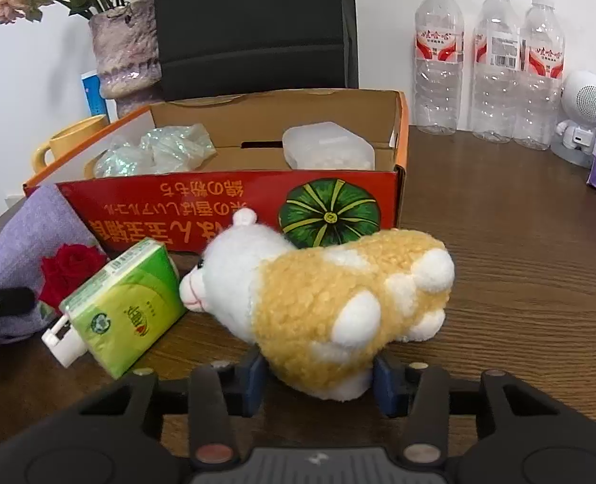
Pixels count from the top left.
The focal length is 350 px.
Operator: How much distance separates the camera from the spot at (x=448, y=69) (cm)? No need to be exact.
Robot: 39
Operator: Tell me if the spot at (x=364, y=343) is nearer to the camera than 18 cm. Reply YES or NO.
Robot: YES
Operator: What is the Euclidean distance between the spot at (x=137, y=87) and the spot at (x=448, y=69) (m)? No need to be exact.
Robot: 0.44
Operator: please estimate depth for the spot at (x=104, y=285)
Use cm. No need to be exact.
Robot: 16
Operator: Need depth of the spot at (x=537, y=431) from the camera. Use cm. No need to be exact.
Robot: 5
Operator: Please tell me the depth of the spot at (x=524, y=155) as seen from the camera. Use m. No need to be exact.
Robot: 0.39
